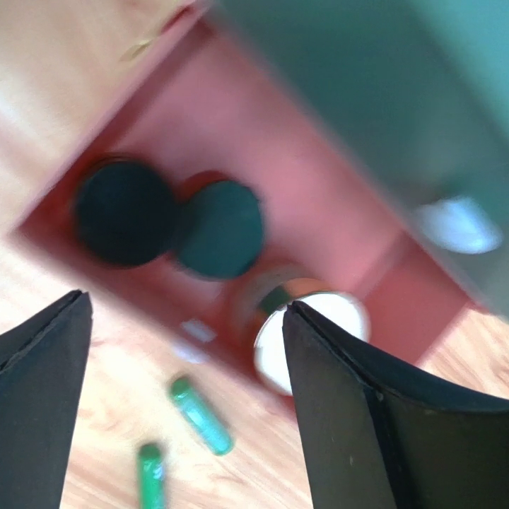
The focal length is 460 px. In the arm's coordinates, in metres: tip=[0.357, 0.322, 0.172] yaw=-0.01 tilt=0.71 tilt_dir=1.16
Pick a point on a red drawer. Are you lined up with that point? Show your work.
Red drawer: at (273, 138)
Going straight down, the gripper lands at: (147, 262)
Gap right in the picture ≈ 0.070 m
Gap up in the picture ≈ 0.053 m
Picture right, in the arm's axes = (cos(yaw), sin(yaw)) = (cos(-0.01), sin(-0.01)) = (1.000, -0.010)
Picture up, in the arm's axes = (-sin(yaw), cos(yaw)) = (0.010, 1.000)
Move = gap right × picture right + gap up × picture up = 0.070 × (1.000, -0.010) + 0.053 × (0.010, 1.000) = (0.071, 0.052) m
Goal = tip + move = (0.357, 0.322) + (0.071, 0.052) = (0.428, 0.374) m
Distance to move = √(0.071² + 0.052²) = 0.088 m
Lined up (within 0.02 m)? 0.088 ≥ 0.02, so no
